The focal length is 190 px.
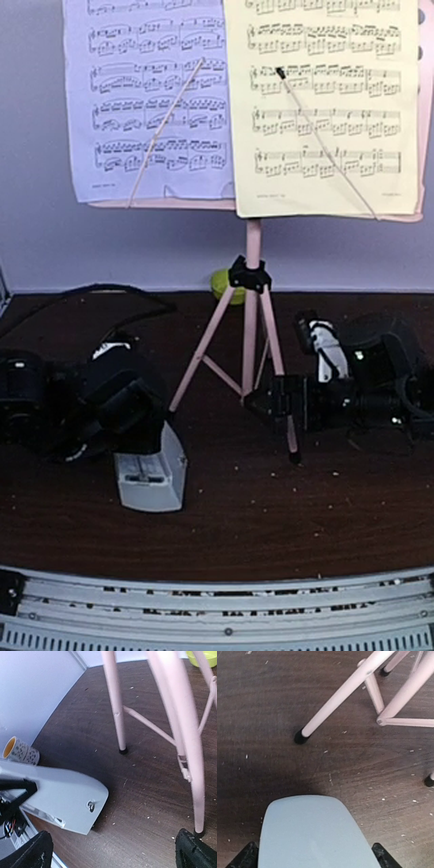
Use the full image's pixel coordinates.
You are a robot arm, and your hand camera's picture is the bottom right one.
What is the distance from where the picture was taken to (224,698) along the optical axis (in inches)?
11.37

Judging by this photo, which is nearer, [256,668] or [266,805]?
[266,805]

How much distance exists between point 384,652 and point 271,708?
21.2 cm

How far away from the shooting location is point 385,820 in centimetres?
27.3

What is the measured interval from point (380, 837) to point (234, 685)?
360 millimetres

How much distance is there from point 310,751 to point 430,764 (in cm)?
22.6

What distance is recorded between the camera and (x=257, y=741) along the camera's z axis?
0.908 feet

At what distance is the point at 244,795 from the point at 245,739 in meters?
0.086

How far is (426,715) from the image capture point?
1.178 feet

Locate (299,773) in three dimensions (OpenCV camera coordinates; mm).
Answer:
(-39, 20, 273)

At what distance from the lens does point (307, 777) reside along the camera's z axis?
0.273m

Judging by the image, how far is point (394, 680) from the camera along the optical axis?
375 millimetres

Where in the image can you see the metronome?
(313, 841)

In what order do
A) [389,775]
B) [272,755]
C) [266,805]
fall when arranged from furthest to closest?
[389,775] → [272,755] → [266,805]

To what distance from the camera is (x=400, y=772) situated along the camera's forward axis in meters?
0.304

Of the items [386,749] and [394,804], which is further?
[386,749]

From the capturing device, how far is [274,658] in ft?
1.104

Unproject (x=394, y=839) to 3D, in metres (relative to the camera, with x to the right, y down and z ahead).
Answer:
(0.110, 0.125, 0.267)
